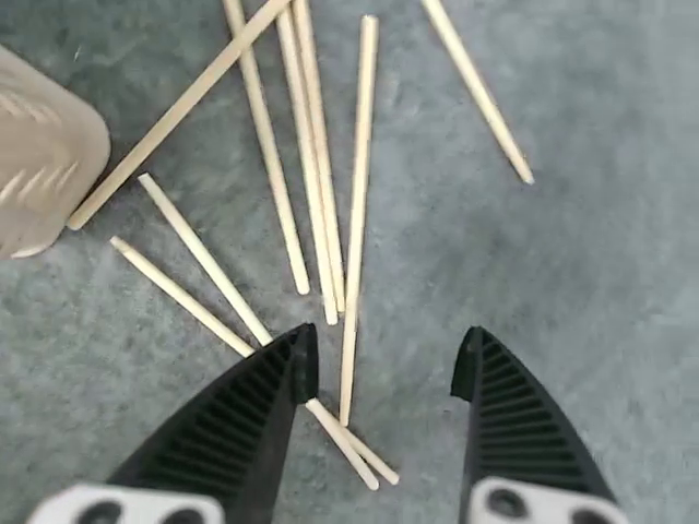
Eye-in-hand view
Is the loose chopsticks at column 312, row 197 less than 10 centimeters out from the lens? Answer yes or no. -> No.
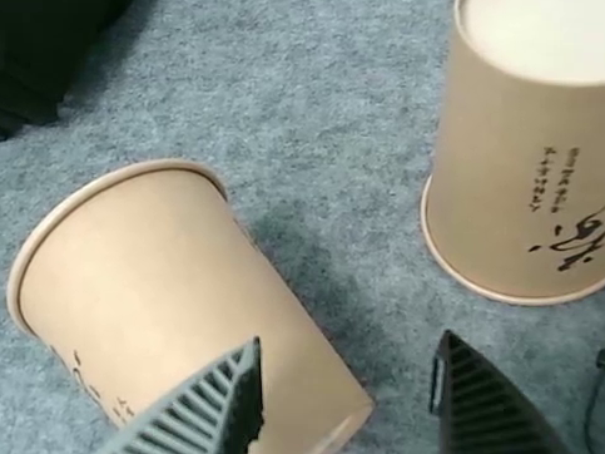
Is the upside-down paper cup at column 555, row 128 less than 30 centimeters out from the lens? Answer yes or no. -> Yes.
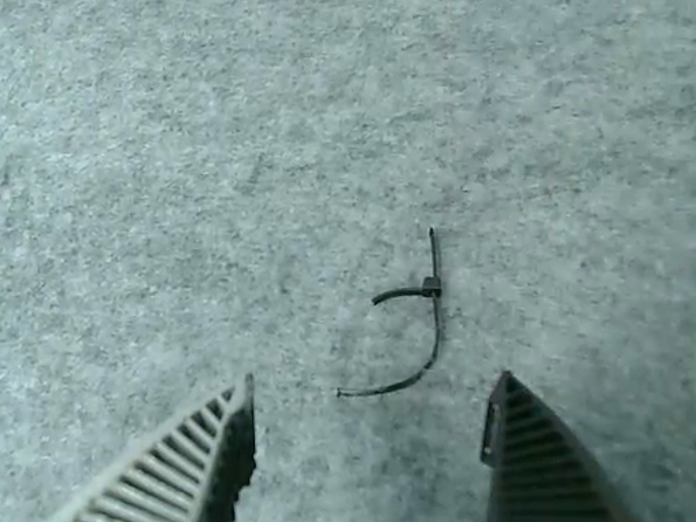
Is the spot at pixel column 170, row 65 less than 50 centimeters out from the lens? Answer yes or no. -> Yes.
